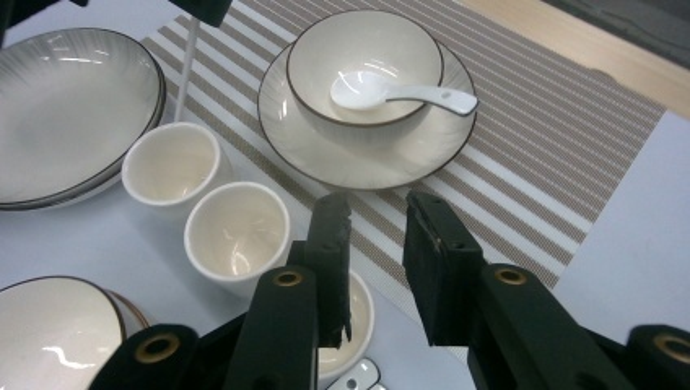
**Question:** What's the z-distance of pixel [433, 124] from the camera? I need it in m.
**Answer:** 0.312 meters

**Question:** Find the depth of pixel [113, 44]. I need it in m.
**Answer:** 0.328 meters

**Question:** Does pixel [83, 312] appear deeper in the image than pixel [272, 236]? (yes/no)
**Answer:** no

**Question:** quick q: pixel [33, 314] under 0.081 meters from the cam? (yes/no)
**Answer:** no

